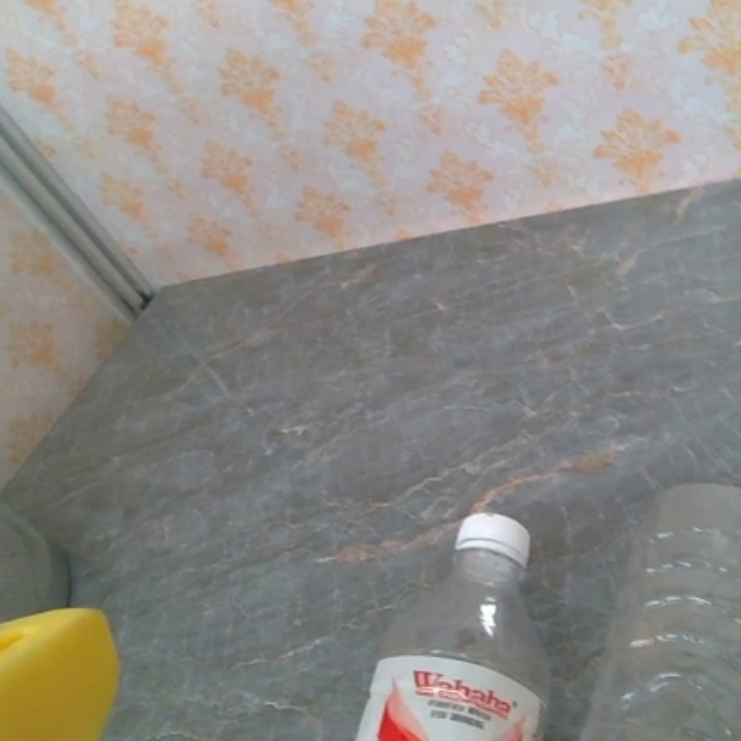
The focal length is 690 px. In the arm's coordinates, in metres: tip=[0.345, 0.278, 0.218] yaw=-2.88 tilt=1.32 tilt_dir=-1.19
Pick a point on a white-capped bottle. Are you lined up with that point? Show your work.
White-capped bottle: pixel (458, 663)
Spot straight below the gripper: below the image
Offset right in the image: about -0.055 m
Offset up in the image: about 0.068 m
Image right, in the arm's axes = (cos(yaw), sin(yaw)) = (cos(-2.88), sin(-2.88)) = (-0.966, -0.259)
Image up, in the arm's axes = (-sin(yaw), cos(yaw)) = (0.259, -0.966)
Move = offset right * image right + offset up * image up = -0.055 * (-0.966, -0.259) + 0.068 * (0.259, -0.966) = (0.071, -0.051) m
New position = tip + move = (0.345, 0.278) + (0.071, -0.051) = (0.416, 0.227) m
Distance to move = sqrt(0.071^2 + (-0.051)^2) = 0.087 m
Lined up (within 0.02 m)? 0.087 >= 0.02, so no
